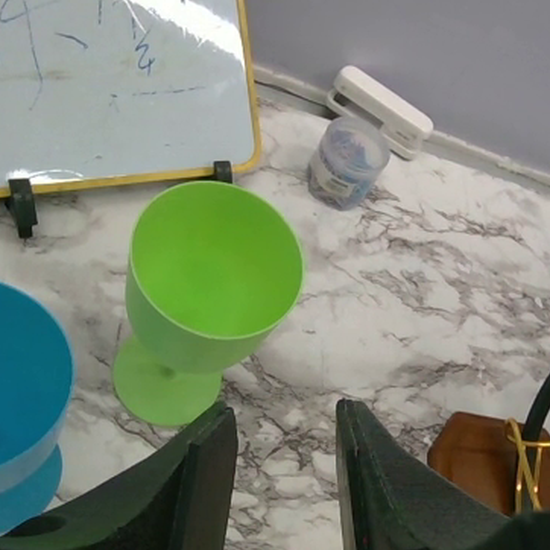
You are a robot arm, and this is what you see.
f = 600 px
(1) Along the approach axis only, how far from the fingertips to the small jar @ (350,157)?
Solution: 34.8 centimetres
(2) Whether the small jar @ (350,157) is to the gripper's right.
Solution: Yes
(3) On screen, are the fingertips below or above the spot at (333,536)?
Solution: Above
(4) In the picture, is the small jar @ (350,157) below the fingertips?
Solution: No
